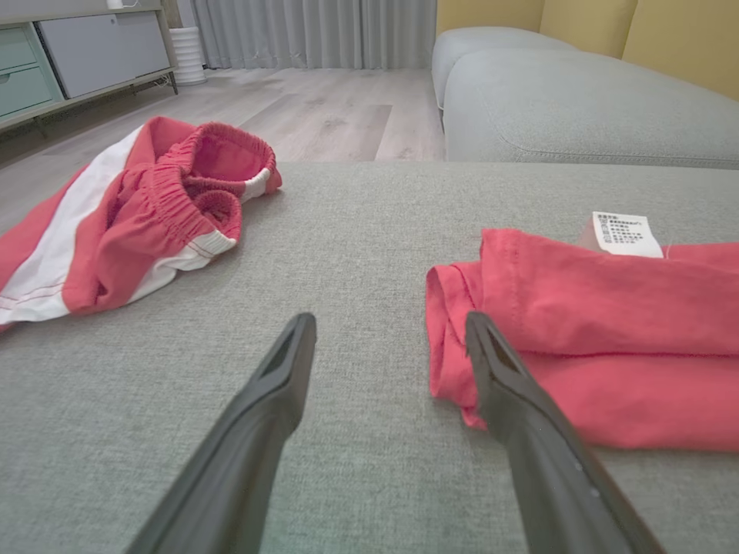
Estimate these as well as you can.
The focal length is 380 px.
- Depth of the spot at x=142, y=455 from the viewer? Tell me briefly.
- Roughly 13.5 centimeters from the viewpoint.
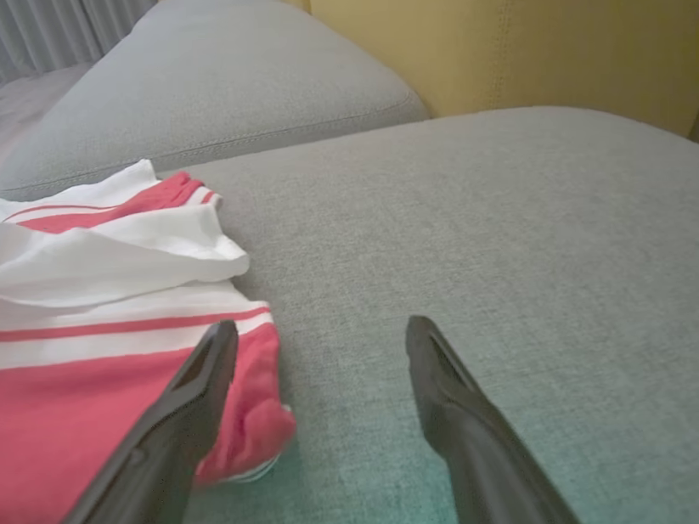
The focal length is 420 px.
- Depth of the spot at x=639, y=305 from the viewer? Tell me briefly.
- Roughly 16.4 centimeters from the viewpoint.
